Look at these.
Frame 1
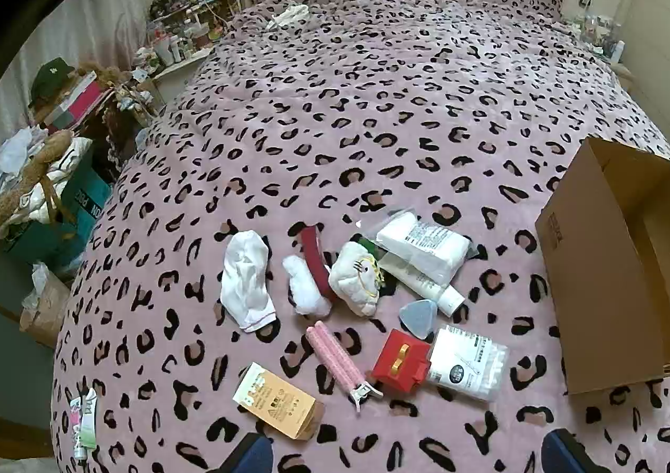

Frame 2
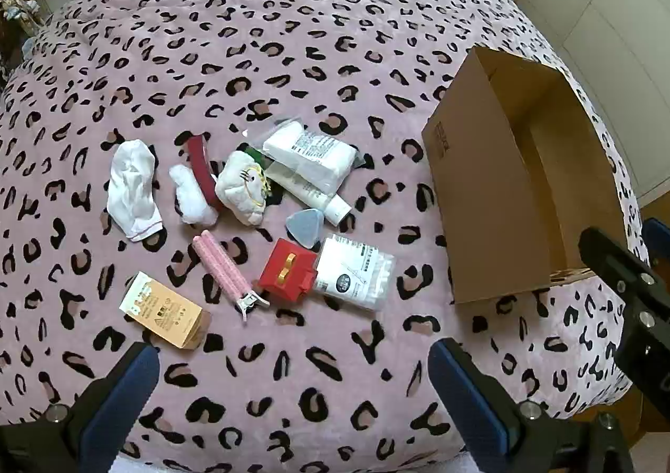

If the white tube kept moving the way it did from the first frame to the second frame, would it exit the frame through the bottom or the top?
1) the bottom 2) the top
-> 2)
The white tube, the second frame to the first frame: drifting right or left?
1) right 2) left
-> 1)
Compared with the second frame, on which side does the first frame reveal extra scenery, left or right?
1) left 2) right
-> 1)
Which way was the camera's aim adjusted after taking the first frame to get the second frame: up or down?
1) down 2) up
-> 1)
